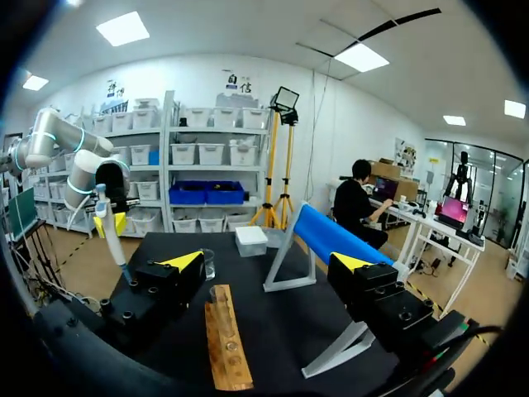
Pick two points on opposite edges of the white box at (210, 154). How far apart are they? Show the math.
Physical size ≈ 22.4 cm
Edge pixels: (210, 165), (211, 144)
Size in the image = √((211 - 210)² + (165 - 144)²) = 21 px
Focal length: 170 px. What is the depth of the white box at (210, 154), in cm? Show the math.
Distance = focal length · physical size / size in the image = 170 · 22.4 / 21 = 181.3 cm
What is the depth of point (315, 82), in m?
2.385
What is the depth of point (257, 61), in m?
2.066
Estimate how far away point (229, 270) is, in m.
0.526
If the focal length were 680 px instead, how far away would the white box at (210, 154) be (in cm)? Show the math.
Distance = focal length · physical size / size in the image = 680 · 22.4 / 21 = 725.3 cm
